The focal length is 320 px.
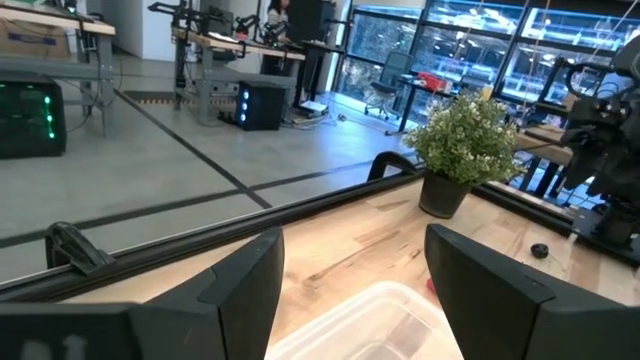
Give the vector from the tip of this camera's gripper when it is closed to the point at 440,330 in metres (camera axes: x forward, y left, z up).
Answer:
(0.177, -0.094, -0.112)

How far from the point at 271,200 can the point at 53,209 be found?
115.4 centimetres

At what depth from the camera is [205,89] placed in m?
3.162

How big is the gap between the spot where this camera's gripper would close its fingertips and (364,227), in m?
0.393

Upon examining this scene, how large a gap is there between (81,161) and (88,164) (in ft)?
0.206

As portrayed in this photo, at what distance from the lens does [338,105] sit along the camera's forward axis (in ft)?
16.215

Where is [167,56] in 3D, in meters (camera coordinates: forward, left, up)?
(4.640, 2.248, 1.832)

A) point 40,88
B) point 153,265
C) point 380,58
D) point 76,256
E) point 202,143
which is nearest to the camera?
point 76,256

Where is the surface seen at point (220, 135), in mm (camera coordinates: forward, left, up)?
(3075, 976, 455)

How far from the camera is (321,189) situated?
248.8 cm

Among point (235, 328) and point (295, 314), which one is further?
point (295, 314)

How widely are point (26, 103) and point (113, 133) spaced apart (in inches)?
28.24

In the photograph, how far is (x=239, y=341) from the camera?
0.220ft

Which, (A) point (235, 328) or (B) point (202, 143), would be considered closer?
(A) point (235, 328)

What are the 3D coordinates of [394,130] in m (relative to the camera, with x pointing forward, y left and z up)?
(4.470, -0.983, 0.730)

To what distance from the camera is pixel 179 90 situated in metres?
3.404

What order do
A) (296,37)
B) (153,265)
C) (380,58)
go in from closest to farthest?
1. (153,265)
2. (296,37)
3. (380,58)

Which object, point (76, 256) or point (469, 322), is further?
point (76, 256)

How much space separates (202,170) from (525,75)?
3705 mm

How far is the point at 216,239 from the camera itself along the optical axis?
1.211 ft

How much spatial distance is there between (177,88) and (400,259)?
358.3cm

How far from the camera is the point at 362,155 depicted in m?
3.454

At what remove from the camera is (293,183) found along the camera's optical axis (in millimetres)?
2472

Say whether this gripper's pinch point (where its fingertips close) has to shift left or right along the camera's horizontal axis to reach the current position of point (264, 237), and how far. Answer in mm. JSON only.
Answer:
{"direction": "left", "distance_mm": 27}

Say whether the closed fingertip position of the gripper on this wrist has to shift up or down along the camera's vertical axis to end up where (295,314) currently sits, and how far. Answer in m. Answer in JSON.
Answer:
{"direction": "down", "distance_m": 0.108}

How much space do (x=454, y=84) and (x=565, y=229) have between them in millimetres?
3627

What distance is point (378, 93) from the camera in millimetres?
4599
